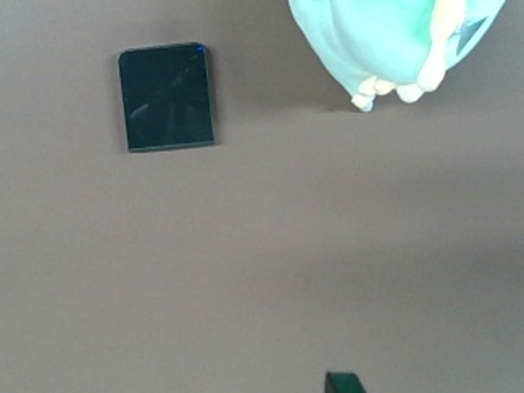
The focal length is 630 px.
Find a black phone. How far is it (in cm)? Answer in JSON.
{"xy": [163, 78], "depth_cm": 51.0}
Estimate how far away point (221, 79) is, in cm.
51.6
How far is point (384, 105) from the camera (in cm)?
51.6
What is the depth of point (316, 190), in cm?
53.1
